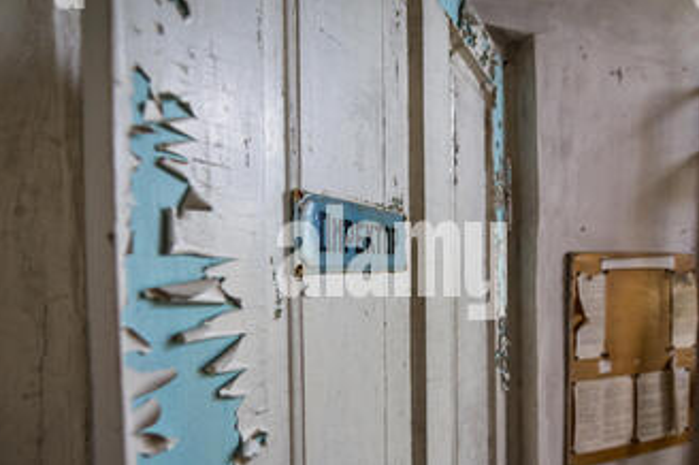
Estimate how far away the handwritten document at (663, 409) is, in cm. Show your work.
Edge pixels: (661, 371), (661, 439)
Actual size ≈ 18.9 cm
Apparent size = 439 − 371 = 68 px
Focal length ≈ 390 px
Distance = focal length × actual size / apparent size = 390 × 18.9 / 68 = 108.4 cm
